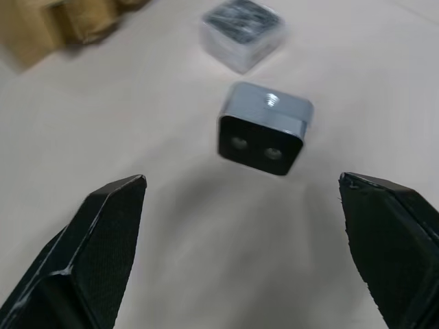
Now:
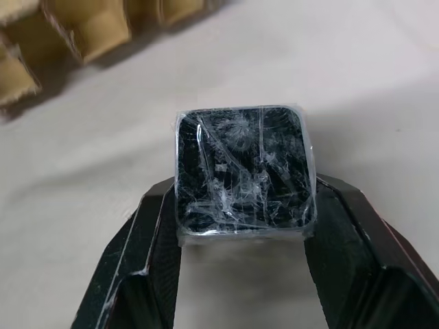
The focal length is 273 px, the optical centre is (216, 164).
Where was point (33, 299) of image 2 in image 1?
[166, 112]
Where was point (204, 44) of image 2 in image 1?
out of view
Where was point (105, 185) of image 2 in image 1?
[173, 59]
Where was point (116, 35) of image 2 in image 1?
out of view
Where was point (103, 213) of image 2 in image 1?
[180, 69]
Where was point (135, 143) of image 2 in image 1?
[177, 39]
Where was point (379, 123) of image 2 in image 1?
out of view
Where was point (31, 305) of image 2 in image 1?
[166, 114]
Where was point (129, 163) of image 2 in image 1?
[180, 47]
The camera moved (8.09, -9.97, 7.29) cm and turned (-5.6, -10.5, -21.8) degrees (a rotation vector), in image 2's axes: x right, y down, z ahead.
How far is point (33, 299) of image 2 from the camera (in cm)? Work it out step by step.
Match in image 1: (166, 112)
Lens distortion: small
With the camera's turn undone = (166, 112) rotated by (5.6, 10.5, 21.8) degrees = (243, 79)
Parallax in y = 79 - 299 = -220 px
Pixels from centre = 79 - 164 = -85 px
Depth = (focal length * move down - pixels from centre * move ahead) / parallax = (273 * (-9.97) - (-85) * 7.29) / (-220) = (-2721.81 - (-619.65)) / (-220) = -2102.16 / (-220) = 9.6 cm
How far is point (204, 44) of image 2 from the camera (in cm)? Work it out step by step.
Match in image 1: out of view, so can't triangulate
Depth ≈ 13.4 cm
